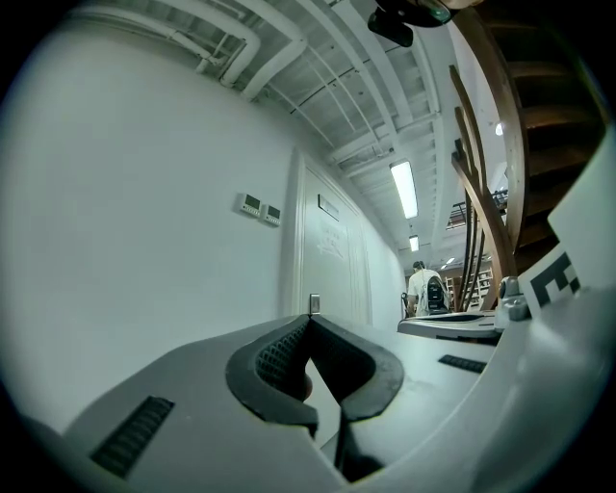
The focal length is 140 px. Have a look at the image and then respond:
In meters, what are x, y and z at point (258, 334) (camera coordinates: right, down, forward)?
(-0.030, 0.053, 0.076)

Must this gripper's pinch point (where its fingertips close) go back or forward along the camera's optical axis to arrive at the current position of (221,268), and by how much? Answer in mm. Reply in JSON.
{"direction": "forward", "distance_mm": 337}

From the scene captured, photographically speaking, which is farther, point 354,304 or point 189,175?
point 354,304

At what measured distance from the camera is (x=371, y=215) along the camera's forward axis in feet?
7.893

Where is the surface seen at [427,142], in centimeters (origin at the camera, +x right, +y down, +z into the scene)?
(140.9, -122.4, 121.6)

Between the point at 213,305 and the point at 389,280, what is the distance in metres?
2.963

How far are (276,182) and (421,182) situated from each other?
2.325m

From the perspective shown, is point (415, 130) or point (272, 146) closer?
point (272, 146)

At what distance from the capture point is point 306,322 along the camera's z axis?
97mm

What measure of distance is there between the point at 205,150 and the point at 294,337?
27.73 inches

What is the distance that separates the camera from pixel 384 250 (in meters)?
2.695

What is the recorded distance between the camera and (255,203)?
599 millimetres

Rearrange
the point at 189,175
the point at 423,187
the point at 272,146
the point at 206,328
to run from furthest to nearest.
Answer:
the point at 423,187, the point at 272,146, the point at 189,175, the point at 206,328

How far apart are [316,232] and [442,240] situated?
16.155 feet

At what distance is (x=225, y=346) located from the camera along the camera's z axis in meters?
0.060

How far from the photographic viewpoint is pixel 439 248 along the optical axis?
13.349 feet

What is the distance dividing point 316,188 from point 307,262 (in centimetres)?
60.0

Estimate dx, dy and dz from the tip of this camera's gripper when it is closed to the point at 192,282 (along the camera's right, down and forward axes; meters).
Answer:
(-0.358, 0.060, 0.255)

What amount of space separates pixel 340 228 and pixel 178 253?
1125 mm

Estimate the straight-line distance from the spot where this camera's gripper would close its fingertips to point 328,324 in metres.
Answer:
0.020

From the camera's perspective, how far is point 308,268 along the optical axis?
0.811 m

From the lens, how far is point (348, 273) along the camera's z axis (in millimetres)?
1204

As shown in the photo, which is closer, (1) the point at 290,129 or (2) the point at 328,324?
(2) the point at 328,324

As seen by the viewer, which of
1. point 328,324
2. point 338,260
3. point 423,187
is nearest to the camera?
point 328,324

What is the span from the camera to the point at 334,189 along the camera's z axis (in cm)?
131.9

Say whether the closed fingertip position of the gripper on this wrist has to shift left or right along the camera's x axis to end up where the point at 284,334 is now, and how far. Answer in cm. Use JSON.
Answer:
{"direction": "left", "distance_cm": 2.3}

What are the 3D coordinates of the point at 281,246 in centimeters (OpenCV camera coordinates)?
(-13.0, 0.5, 68.2)
